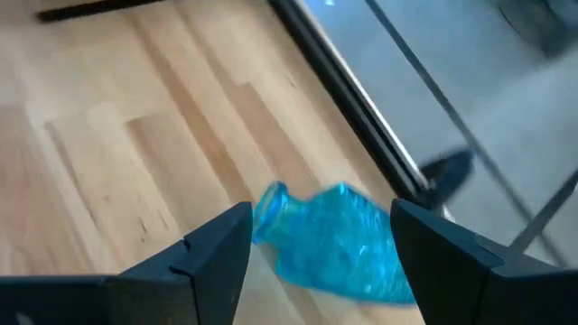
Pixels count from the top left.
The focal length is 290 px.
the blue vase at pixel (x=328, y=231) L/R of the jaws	Right
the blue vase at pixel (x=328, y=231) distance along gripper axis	6.7 centimeters
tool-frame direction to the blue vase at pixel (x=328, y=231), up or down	Down
